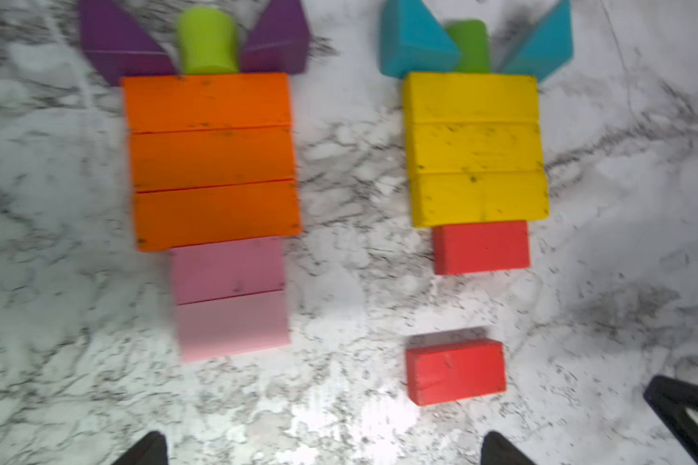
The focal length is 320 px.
- In the left-right direction, how far is the red block at (451, 372) from the fingers?
- Right by 0.082 m
- distance from fingertips to the purple triangle at (274, 52)?
- 0.175 m
